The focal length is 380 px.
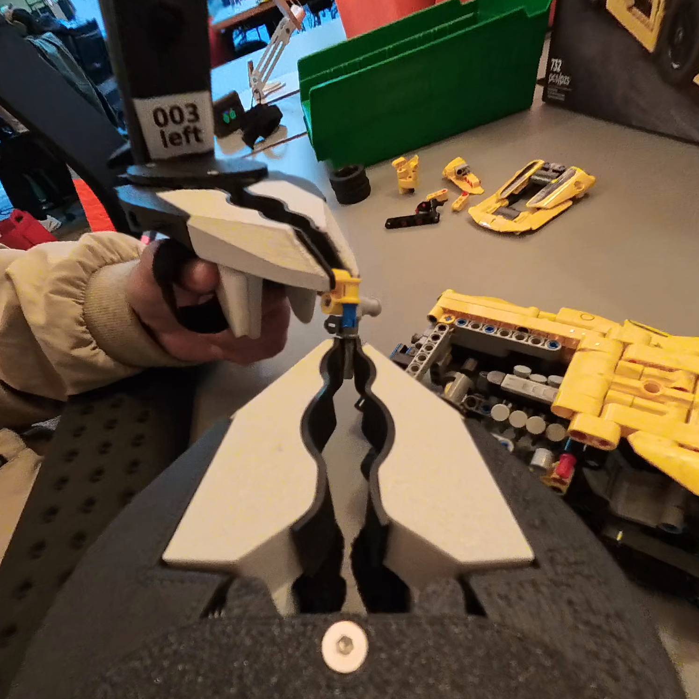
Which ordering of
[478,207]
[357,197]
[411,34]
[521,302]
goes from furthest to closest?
1. [411,34]
2. [357,197]
3. [478,207]
4. [521,302]

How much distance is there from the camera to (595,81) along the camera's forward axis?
43.0 centimetres

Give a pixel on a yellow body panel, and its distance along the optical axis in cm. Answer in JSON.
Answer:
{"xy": [529, 196], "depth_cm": 37.6}

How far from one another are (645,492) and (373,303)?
0.455 feet

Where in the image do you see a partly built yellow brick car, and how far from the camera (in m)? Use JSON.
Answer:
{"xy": [631, 400], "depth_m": 0.133}

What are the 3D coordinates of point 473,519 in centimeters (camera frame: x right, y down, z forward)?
(2.3, 3.2, 6.7)

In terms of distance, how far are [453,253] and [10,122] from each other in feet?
11.75

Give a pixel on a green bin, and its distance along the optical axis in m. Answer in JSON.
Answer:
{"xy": [418, 79], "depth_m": 0.466}

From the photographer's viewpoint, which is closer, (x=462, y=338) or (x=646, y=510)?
(x=646, y=510)

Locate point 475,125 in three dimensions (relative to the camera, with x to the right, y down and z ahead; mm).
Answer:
(163, -284, 517)

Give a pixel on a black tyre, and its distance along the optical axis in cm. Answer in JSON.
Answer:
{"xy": [350, 184], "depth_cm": 45.1}

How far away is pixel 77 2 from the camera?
15.574 ft

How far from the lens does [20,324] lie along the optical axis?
0.936 feet

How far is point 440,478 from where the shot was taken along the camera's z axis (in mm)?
76

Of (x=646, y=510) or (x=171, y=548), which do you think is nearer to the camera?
(x=171, y=548)

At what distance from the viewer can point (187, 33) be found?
19.5cm

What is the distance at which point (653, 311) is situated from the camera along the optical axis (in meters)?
0.24

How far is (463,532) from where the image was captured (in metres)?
0.07

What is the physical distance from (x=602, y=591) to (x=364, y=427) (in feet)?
0.22

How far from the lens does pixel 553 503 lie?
0.07 meters

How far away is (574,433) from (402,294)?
207 mm
